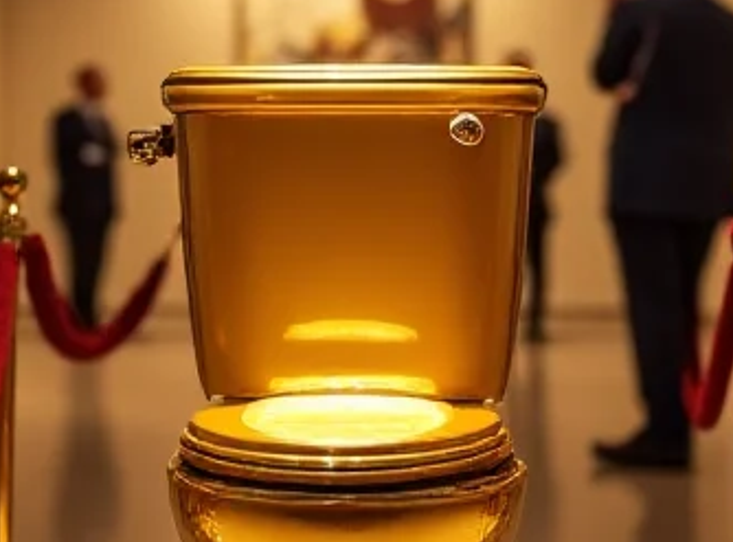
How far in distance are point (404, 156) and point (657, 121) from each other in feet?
11.0

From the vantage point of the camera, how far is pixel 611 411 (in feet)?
24.9

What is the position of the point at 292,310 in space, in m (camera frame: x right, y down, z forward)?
(-0.10, 0.05, 2.54)

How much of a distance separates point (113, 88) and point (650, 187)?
29.1ft

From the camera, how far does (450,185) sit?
2.53 metres

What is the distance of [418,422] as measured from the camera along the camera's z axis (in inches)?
89.9

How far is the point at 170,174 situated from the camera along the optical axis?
14534 mm

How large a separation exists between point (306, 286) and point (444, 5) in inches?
463

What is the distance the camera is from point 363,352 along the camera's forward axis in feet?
8.33

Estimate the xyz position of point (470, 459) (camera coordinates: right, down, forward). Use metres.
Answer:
(0.12, 0.21, 2.17)

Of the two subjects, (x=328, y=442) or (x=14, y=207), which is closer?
(x=328, y=442)

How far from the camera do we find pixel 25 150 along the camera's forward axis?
14.2 meters

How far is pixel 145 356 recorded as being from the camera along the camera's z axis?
10105 millimetres

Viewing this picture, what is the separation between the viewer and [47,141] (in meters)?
14.1

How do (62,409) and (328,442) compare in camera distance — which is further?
(62,409)

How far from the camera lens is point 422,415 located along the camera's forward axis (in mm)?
2334

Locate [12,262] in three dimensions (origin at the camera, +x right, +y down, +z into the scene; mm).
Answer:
(-604, -15, 3264)

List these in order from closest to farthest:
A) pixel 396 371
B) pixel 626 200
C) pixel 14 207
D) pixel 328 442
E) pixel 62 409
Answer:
pixel 328 442, pixel 396 371, pixel 14 207, pixel 626 200, pixel 62 409

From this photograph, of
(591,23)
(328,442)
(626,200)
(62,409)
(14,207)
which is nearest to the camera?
(328,442)

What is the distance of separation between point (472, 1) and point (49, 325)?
35.5 feet

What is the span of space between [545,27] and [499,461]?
39.5 feet

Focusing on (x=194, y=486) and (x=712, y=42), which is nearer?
(x=194, y=486)

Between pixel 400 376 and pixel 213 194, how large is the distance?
0.34 m
